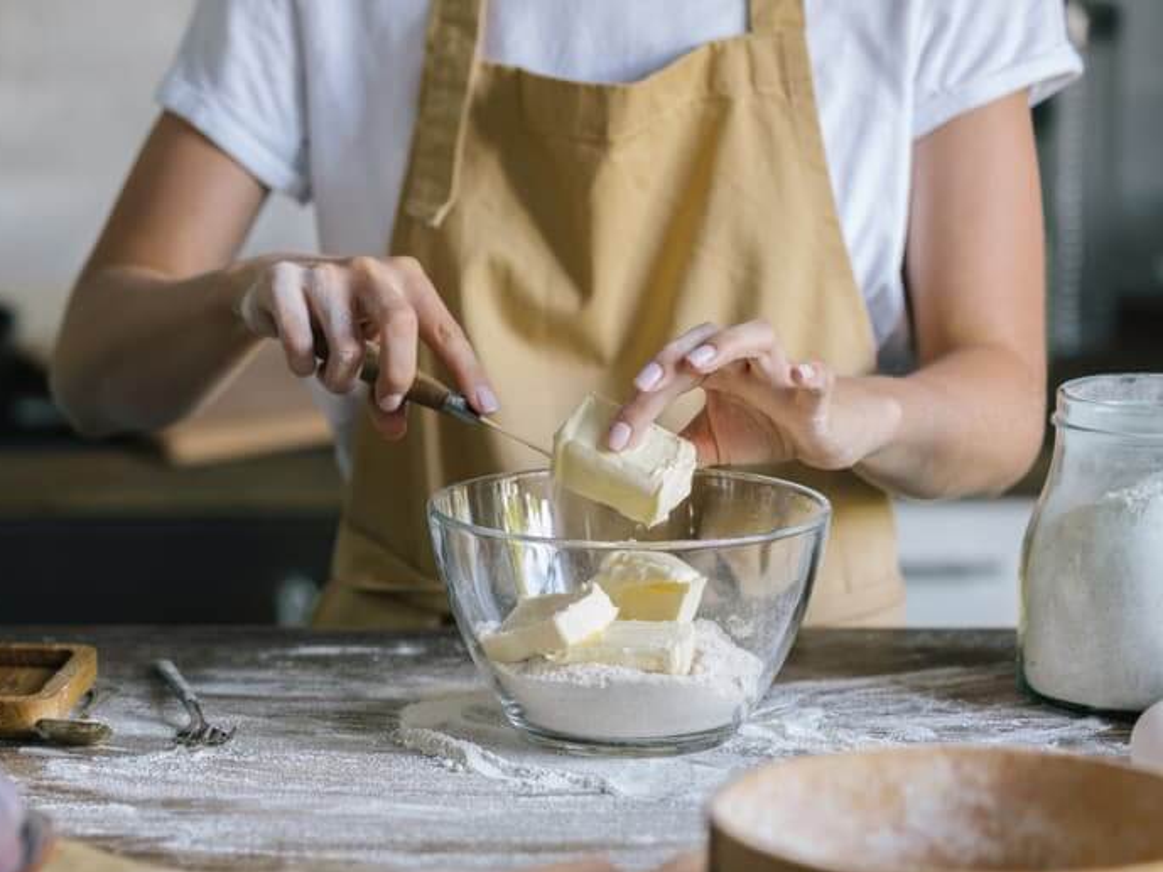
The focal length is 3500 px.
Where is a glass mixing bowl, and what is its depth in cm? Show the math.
Position in the image: (574, 550)
Edges: (449, 591), (804, 608)
Apparent size = sqrt((804 - 449)**2 + (608 - 591)**2) = 355 px
Physical size ~ 18.1 cm
Distance from the camera = focal length * physical size / apparent size = 3500 * 18.1 / 355 = 178.5 cm
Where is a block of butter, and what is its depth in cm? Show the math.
Position in the image: (623, 471)
Edges: (554, 436), (687, 493)
Apparent size = sqrt((687 - 554)**2 + (493 - 436)**2) = 145 px
Physical size ~ 7.6 cm
Distance from the camera = focal length * physical size / apparent size = 3500 * 7.6 / 145 = 183.4 cm
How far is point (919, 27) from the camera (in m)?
2.076
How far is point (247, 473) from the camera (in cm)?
277.8
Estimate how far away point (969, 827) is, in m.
1.492
